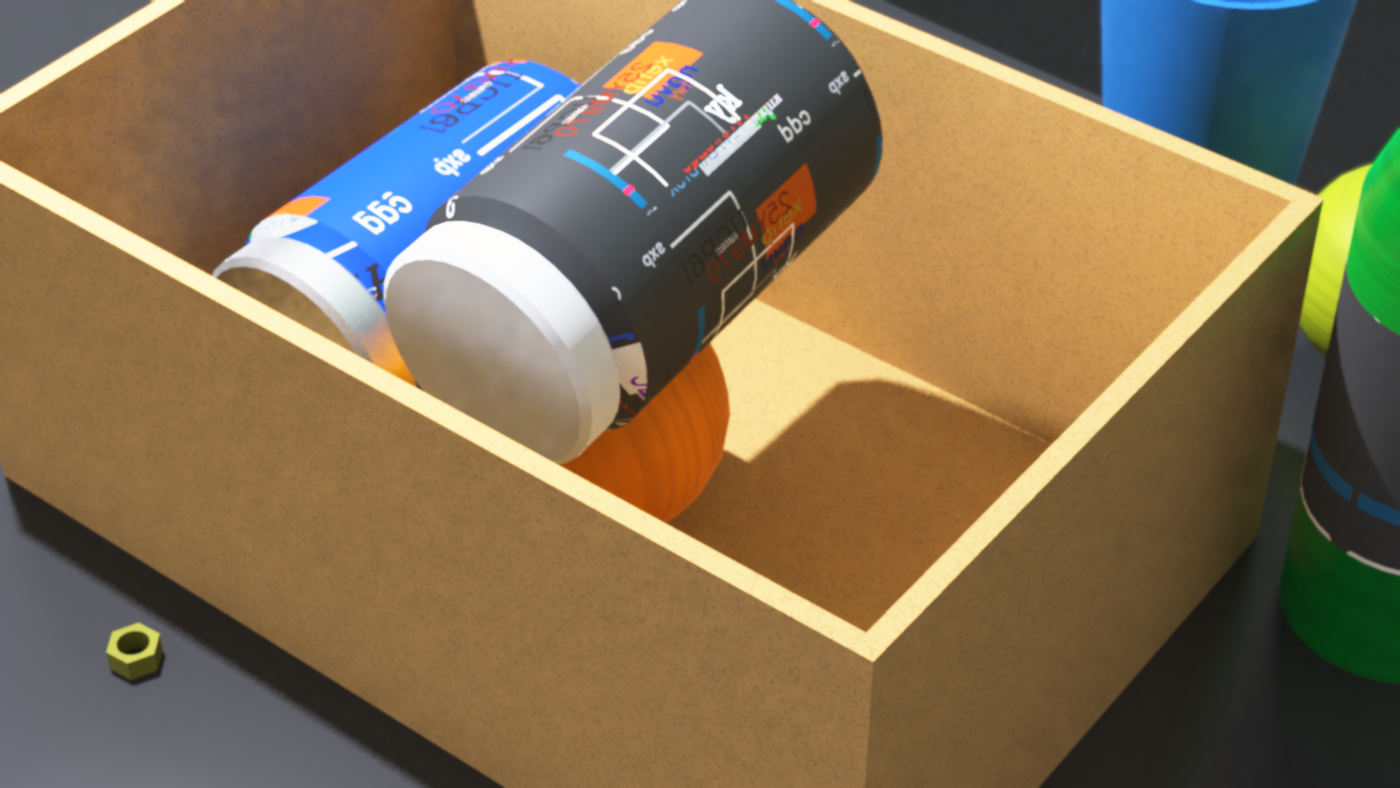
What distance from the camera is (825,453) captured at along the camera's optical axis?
0.78 metres

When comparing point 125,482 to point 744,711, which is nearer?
point 744,711

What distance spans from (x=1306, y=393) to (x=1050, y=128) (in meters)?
0.14

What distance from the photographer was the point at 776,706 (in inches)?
23.25

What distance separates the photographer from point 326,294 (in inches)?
28.37

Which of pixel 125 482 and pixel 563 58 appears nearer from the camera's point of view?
pixel 125 482

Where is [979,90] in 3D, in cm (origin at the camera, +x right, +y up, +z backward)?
(7.6, 8.2, -72.3)

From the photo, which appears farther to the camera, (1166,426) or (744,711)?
(1166,426)

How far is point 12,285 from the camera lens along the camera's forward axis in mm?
708

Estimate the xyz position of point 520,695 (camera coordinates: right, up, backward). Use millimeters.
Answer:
(-44, -74, -658)

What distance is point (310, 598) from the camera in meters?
0.70

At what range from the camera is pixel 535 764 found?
0.67m

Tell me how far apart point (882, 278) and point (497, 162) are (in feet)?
0.55

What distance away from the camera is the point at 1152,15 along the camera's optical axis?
30.70 inches

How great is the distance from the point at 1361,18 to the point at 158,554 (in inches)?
79.48

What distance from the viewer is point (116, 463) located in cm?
72.7

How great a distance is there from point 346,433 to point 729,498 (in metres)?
0.15
